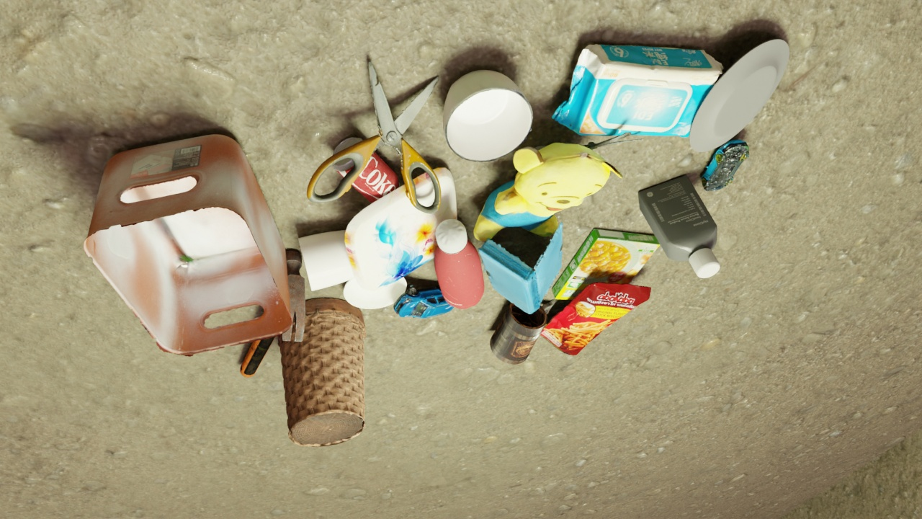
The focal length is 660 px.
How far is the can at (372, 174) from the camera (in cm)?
89.1
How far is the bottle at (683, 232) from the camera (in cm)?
103.5
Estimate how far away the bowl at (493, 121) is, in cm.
84.5
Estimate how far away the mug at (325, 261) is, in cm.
100.2
